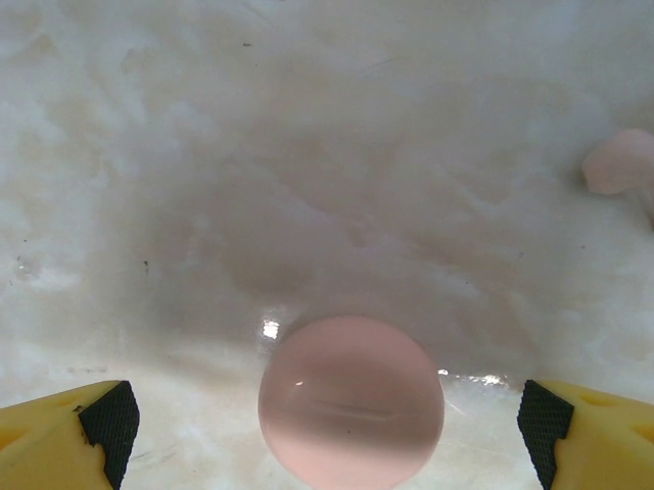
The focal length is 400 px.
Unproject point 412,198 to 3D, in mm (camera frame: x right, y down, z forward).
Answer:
(23, -14, 108)

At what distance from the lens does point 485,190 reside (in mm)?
106

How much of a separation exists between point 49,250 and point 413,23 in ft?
0.393

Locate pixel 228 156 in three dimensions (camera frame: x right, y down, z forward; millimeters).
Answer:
(-27, -25, 109)

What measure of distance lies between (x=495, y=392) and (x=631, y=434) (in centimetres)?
5.1

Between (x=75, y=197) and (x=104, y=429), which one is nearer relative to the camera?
(x=104, y=429)

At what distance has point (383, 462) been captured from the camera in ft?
0.356

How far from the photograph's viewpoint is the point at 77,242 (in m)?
0.117

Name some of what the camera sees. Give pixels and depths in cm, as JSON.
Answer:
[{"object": "small pale pink earbud", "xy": [618, 162], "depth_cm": 9.8}, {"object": "round pink case", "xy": [349, 401], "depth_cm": 10.9}]

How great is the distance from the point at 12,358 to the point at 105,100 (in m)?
0.087

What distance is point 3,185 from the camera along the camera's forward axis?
4.54 inches

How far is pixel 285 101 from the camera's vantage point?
0.346ft

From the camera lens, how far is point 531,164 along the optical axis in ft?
0.340

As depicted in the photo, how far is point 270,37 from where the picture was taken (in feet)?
0.336

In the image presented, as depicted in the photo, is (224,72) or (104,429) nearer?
(104,429)

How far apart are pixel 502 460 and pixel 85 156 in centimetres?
15.0

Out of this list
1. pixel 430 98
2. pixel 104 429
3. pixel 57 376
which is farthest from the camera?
pixel 57 376

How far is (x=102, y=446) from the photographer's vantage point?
8.1 cm
